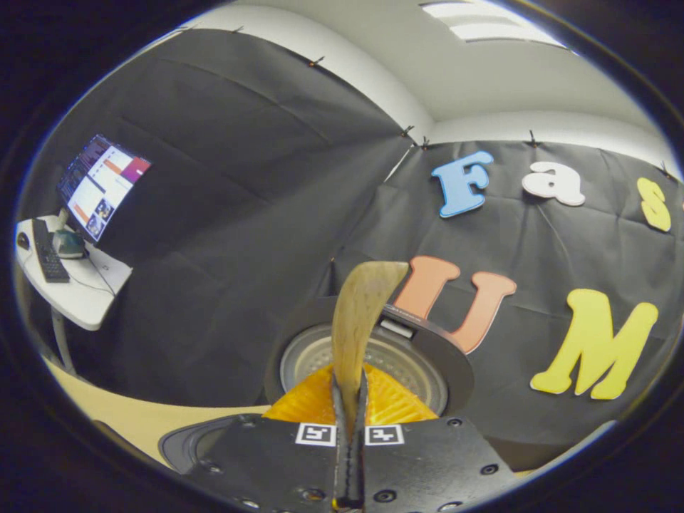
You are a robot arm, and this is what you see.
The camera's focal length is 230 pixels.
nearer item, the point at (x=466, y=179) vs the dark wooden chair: Can't see any dark wooden chair
real distance the wooden spoon @ (x=363, y=313) to the point at (x=495, y=325): 23.3 inches
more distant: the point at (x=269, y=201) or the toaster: Not in the image
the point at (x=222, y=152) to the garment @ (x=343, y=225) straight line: Can't see any garment
